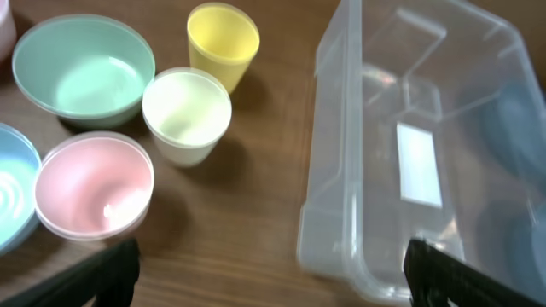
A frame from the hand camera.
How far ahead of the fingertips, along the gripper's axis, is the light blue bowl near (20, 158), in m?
0.152

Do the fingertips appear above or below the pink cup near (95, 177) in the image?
below

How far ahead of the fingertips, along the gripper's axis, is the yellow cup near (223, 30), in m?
0.285

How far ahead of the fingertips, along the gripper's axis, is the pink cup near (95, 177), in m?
0.146

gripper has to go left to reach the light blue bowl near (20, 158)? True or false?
true

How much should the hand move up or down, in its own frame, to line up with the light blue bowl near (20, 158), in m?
down: 0.041

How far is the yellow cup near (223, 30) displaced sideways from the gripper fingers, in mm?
left: 60

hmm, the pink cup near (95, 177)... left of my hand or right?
left

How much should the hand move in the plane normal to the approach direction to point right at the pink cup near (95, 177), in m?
left: 0.163, down: 0.058

